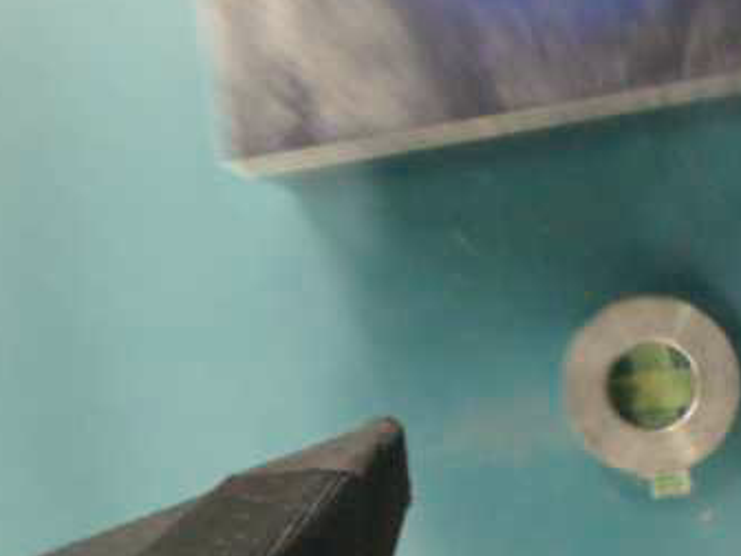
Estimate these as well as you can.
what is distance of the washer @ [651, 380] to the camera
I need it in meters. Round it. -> About 0.19 m.
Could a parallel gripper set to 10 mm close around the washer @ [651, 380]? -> No.
